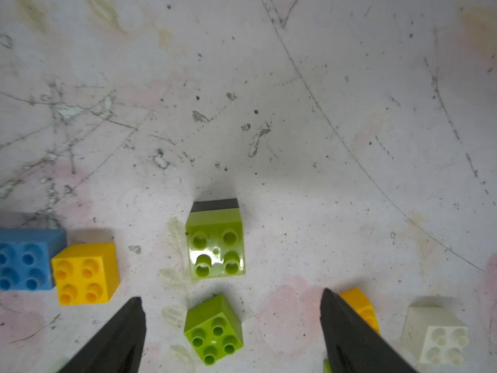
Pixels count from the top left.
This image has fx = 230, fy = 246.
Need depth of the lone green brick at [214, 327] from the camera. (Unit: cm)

15.6

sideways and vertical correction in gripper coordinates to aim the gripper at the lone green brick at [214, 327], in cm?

1.2 left and 6.6 down

